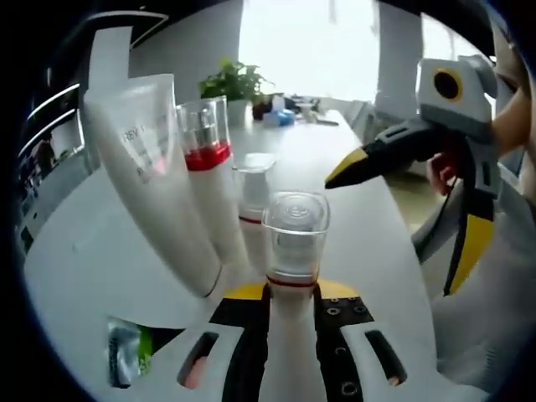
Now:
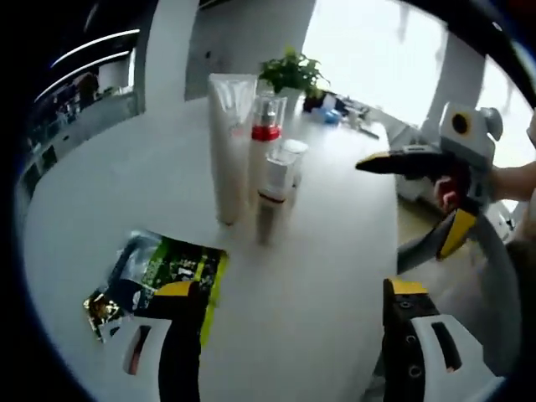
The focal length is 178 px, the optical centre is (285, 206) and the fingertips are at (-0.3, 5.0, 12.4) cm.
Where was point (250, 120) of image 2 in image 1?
[179, 145]
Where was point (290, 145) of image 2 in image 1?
[250, 162]
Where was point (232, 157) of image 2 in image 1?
[162, 212]
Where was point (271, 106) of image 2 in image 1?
[206, 114]
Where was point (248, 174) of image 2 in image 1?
[202, 222]
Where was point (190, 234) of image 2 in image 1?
[168, 315]
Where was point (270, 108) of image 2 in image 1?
[205, 117]
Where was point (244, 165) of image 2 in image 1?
[191, 212]
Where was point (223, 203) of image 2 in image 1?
[184, 275]
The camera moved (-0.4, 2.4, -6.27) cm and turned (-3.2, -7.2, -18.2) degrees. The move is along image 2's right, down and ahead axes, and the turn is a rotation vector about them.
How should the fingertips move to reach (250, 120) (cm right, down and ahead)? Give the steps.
Match in image 1: (179, 145)
Lens distortion: too large to triangulate
Depth ≈ 15.1 cm
Right of the camera ≈ -3.2 cm
Down from the camera ≈ -8.1 cm
From the fingertips = (right, down, depth) - fingertips = (-3.2, -8.1, 15.1) - (-0.3, 5.0, 12.4) = (-2.9, -13.1, 2.7) cm
If I closed now, would that point be between the fingertips? no
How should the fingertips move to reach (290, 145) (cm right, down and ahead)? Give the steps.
Match in image 1: (250, 162)
Lens distortion: small
With the camera's turn undone = (250, 162) rotated by (3.2, 7.2, 18.2) degrees = (289, 147)
Shift in y = 147 - 145 = 2 px, too small to triangulate
Depth ≈ 17.8 cm
Right of the camera ≈ 0.5 cm
Down from the camera ≈ -6.3 cm
From the fingertips = (right, down, depth) - fingertips = (0.5, -6.3, 17.8) - (-0.3, 5.0, 12.4) = (0.8, -11.3, 5.4) cm
If I closed now, would that point be between the fingertips? no
